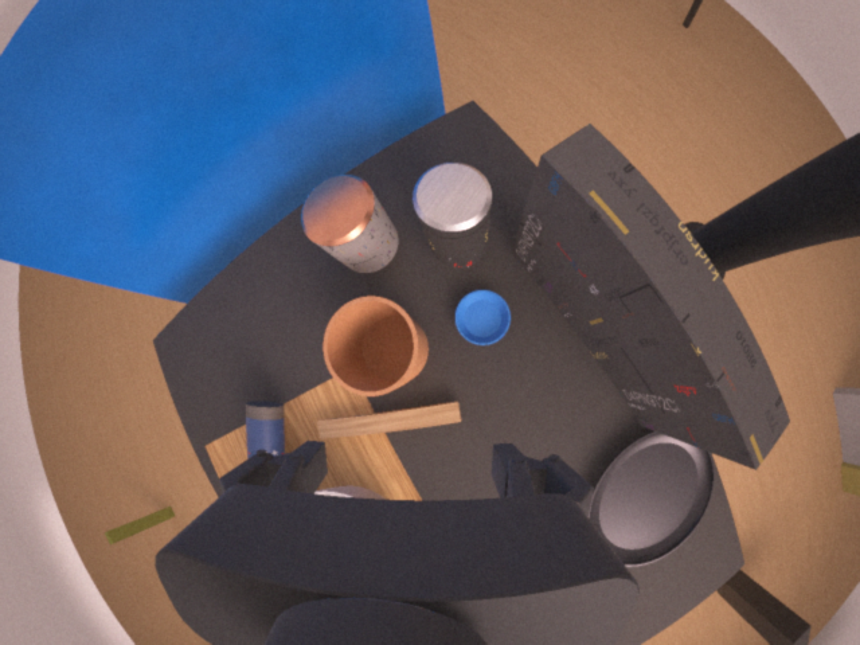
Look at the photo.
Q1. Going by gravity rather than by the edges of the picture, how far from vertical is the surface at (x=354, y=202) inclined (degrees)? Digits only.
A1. 90

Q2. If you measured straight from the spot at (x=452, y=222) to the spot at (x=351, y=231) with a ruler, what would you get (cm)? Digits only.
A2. 8.9

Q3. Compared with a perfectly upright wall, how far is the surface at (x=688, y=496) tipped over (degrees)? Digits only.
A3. 89

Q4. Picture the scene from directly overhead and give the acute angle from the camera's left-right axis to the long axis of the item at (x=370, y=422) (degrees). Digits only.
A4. 10

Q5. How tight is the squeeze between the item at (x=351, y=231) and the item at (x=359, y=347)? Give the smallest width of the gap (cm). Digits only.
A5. 4.8

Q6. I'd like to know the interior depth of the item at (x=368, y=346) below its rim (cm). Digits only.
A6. 8.9

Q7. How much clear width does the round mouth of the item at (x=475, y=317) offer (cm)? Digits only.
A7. 5.6

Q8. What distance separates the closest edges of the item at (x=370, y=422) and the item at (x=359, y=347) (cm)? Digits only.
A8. 2.8

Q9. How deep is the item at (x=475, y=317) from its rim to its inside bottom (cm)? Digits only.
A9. 1.0

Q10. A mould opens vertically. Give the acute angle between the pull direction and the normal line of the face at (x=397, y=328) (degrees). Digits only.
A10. 0

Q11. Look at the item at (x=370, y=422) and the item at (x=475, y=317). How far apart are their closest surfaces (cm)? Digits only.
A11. 6.5

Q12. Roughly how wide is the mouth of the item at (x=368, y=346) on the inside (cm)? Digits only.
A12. 8.0

